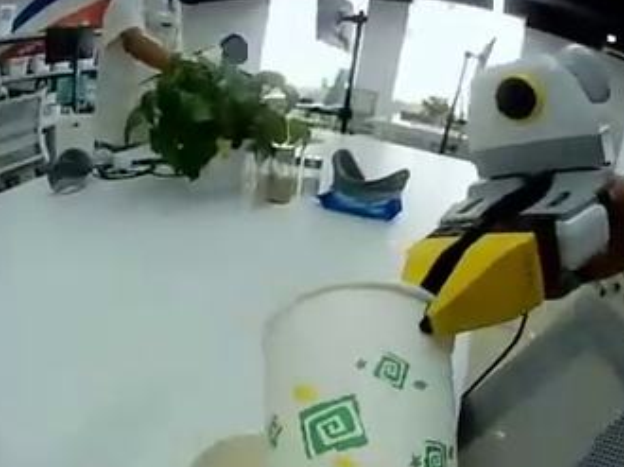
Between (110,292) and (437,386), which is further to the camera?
(110,292)

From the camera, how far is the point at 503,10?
4498 mm

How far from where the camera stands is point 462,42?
4.884 meters

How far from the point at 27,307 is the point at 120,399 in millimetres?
239

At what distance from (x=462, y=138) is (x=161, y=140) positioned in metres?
2.908

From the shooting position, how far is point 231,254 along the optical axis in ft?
2.001

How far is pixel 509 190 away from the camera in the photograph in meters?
0.189

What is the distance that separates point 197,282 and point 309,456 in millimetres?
460

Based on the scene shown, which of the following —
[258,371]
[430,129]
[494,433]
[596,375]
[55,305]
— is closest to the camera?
[596,375]

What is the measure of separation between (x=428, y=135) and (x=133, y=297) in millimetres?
3225

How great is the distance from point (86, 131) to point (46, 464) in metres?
3.176

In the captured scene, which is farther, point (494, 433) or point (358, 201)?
point (358, 201)

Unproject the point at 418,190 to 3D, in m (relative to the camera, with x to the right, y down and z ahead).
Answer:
(0.300, -0.130, 1.115)

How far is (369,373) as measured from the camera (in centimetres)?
10.1

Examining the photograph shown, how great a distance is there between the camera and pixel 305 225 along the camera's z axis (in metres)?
0.746

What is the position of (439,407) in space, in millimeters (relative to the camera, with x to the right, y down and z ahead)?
(35, 47, 99)

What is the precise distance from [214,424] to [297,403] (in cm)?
24.8

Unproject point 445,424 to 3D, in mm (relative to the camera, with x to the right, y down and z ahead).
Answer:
(36, 52, 96)

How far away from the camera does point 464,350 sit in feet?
1.422

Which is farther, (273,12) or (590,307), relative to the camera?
(273,12)

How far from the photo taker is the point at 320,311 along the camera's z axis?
0.379 ft

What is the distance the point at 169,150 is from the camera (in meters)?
0.805

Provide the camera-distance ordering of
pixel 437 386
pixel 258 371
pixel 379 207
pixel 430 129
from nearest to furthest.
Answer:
pixel 437 386 → pixel 258 371 → pixel 379 207 → pixel 430 129
